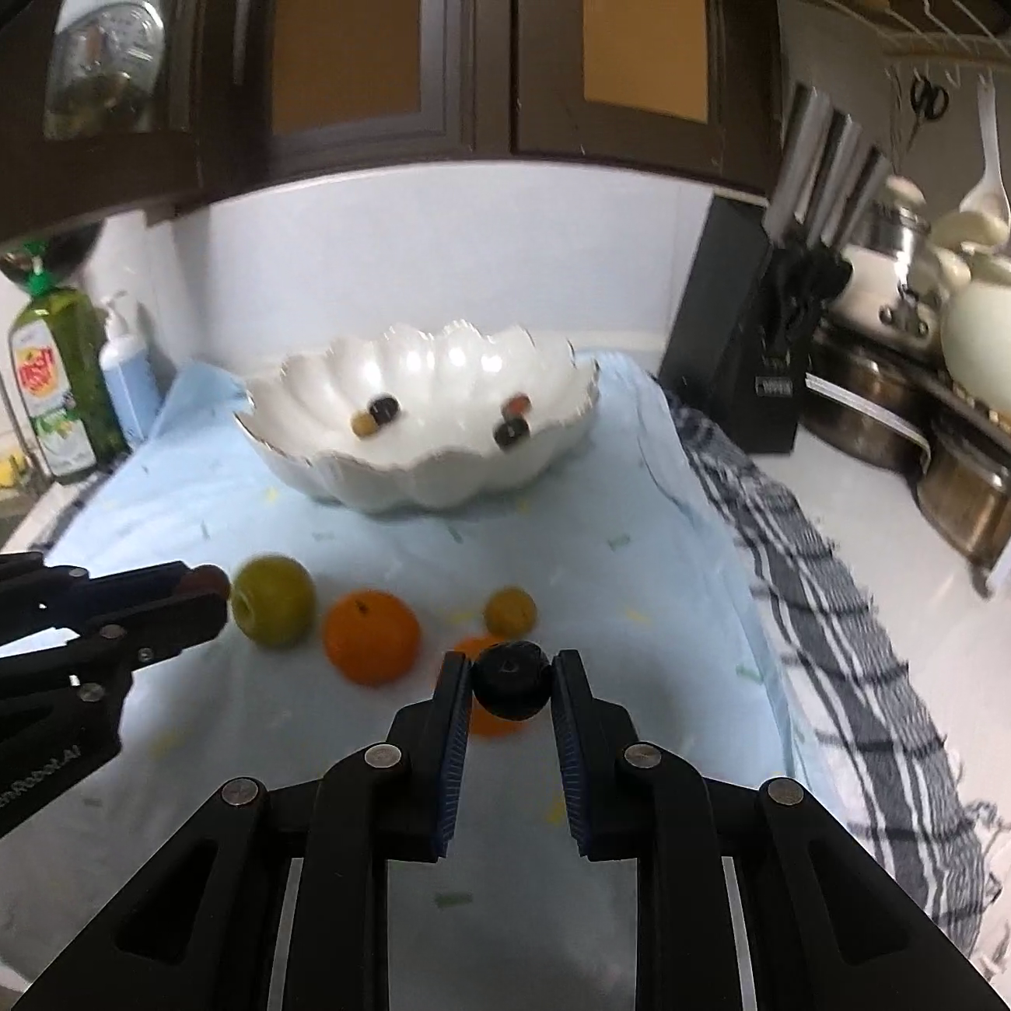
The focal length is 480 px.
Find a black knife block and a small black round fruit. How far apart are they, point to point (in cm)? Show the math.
Black knife block: at (718, 366), depth ≈ 37.4 cm
Small black round fruit: at (510, 679), depth ≈ 10.7 cm
Gap in the image plane ≈ 25.6 cm
Depth gap = 37.4 − 10.7 = 26.7 cm
Total distance = √(gap in the image plane² + depth gap²) = √(25.6² + 26.7²) = 37.0 cm
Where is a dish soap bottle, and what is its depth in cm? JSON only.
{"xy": [125, 363], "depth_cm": 35.6}
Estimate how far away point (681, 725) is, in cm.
19.3
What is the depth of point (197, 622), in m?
0.131
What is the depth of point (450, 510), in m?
0.315
